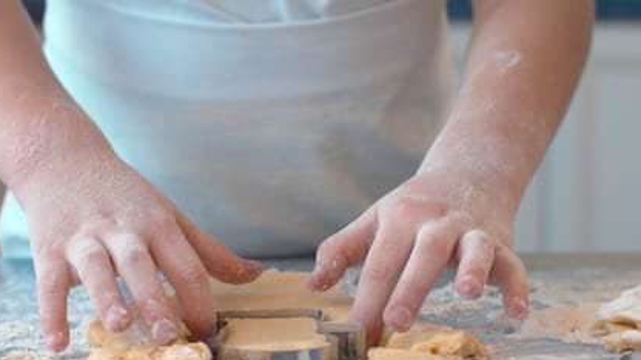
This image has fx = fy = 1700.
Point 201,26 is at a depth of 1079 millimetres.
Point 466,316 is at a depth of 985 millimetres.
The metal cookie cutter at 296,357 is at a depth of 838 millimetres.
